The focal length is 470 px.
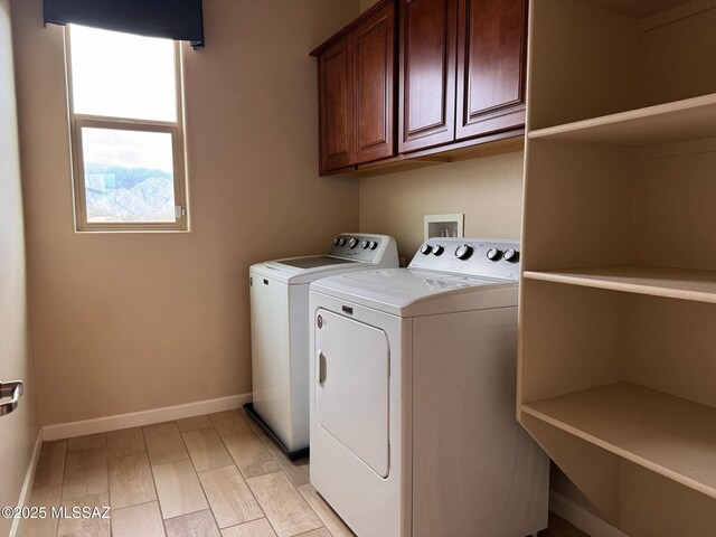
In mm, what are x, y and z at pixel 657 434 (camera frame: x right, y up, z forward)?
(756, -420, 1194)

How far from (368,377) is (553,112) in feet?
3.24

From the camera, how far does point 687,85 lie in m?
1.36

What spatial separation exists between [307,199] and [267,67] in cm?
83

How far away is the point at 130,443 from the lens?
8.15 feet

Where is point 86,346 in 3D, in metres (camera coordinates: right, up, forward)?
(-1.47, -0.42, 2.56)

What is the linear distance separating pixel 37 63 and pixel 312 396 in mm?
2125

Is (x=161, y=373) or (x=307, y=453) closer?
(x=307, y=453)

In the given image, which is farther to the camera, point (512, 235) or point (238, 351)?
point (238, 351)

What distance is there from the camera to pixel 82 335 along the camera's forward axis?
254cm

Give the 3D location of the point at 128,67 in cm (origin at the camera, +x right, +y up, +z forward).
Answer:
(-128, 112, 263)

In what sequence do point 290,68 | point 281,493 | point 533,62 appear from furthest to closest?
point 290,68
point 281,493
point 533,62

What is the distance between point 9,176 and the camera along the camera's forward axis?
6.44 feet

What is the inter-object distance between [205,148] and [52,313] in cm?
121

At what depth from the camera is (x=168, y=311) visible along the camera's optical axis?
274 centimetres

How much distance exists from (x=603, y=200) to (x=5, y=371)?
2052 millimetres

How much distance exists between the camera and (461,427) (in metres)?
1.53

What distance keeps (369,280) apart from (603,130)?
93 centimetres

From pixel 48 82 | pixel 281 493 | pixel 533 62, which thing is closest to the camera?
pixel 533 62

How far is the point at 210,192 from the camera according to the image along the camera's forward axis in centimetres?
278

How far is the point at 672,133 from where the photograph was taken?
125 cm

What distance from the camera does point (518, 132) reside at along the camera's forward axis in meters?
1.61

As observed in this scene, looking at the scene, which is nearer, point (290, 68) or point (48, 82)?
point (48, 82)
